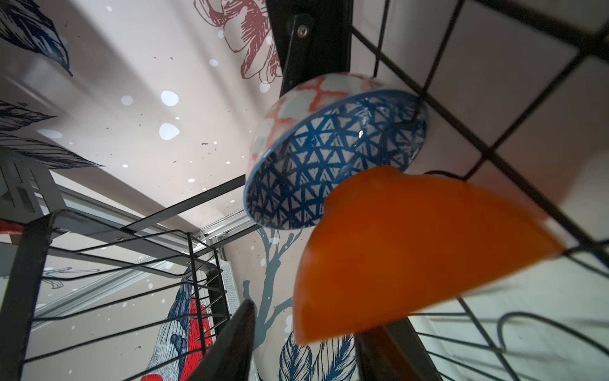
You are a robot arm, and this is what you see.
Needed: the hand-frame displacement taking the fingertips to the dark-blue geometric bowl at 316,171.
Move the gripper 1.2 cm to the right, 2.3 cm up and 9.1 cm forward.

